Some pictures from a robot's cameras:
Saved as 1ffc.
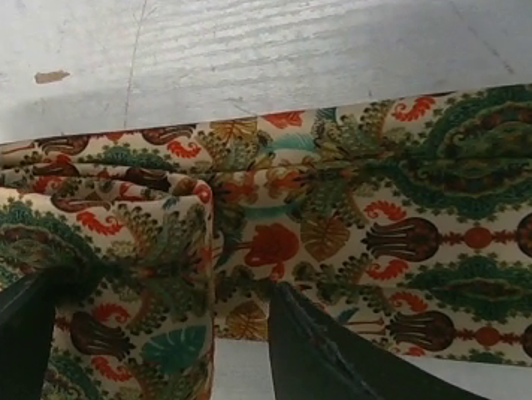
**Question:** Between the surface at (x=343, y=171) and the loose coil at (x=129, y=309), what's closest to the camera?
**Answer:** the loose coil at (x=129, y=309)

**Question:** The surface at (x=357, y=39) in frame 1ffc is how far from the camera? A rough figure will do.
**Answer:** 6 in

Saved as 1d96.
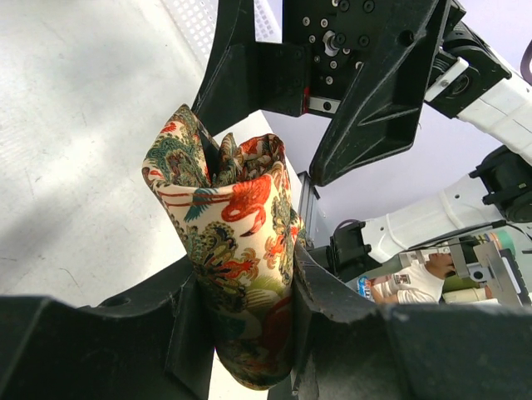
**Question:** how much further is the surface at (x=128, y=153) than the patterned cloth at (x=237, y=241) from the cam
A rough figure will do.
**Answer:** 10 in

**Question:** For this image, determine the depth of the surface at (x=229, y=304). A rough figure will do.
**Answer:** 4 in

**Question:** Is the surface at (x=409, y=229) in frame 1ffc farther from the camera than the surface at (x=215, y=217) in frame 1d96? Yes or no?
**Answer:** yes

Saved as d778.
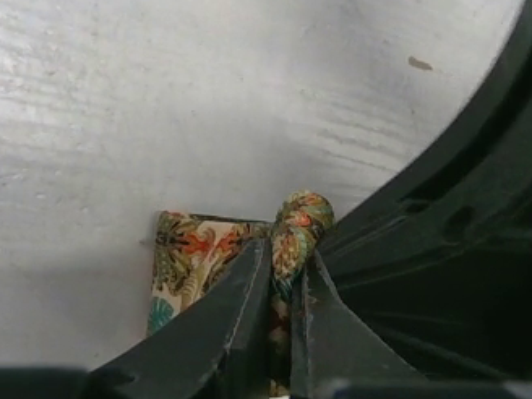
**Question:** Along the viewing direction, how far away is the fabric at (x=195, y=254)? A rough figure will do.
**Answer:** 7 in

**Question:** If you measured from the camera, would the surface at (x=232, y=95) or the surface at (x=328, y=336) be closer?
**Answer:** the surface at (x=328, y=336)

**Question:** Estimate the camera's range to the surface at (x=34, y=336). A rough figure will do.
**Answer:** 7 in

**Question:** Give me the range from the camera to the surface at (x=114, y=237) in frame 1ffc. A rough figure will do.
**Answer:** 5 in

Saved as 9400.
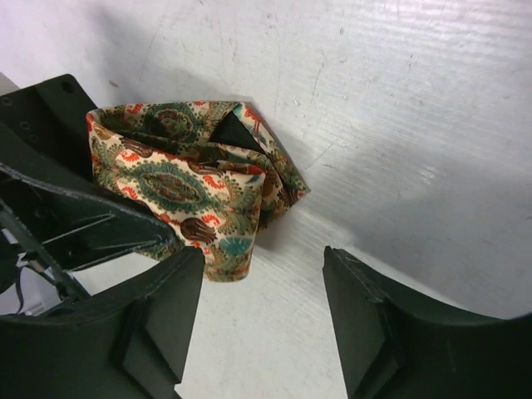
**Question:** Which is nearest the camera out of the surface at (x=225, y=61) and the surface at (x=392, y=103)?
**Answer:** the surface at (x=392, y=103)

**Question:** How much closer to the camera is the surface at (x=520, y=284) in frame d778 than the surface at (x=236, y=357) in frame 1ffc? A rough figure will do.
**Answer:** 2 in

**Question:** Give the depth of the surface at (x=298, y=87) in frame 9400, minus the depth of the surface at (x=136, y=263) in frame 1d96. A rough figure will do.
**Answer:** -6 in

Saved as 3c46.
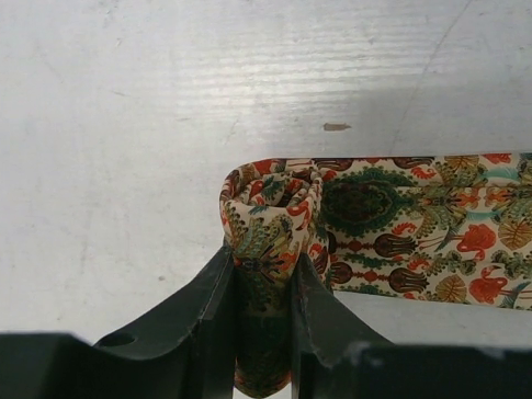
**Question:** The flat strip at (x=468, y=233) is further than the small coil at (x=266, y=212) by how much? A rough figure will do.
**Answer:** 3 in

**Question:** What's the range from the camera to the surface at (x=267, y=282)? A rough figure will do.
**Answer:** 4 in

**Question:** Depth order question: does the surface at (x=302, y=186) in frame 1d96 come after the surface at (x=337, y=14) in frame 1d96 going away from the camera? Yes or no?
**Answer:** yes

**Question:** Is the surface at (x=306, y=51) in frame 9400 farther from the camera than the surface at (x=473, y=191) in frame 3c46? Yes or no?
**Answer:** no

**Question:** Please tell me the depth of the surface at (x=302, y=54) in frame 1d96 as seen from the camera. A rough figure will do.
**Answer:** 9 in

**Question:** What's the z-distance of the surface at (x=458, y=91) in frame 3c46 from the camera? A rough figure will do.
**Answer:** 7 in

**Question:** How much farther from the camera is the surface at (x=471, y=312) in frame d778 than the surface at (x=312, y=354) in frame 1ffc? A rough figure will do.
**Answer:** 2 in

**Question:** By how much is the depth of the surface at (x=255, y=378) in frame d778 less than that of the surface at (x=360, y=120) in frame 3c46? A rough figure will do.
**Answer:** 4 in

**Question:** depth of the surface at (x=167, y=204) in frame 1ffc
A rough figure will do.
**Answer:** 5 in

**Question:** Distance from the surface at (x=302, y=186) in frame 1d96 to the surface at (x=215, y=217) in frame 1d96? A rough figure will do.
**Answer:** 30 in

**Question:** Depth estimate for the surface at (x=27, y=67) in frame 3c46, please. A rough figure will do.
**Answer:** 9 in

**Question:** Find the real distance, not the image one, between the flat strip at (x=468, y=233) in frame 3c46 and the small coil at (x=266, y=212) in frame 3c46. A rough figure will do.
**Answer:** 5 in

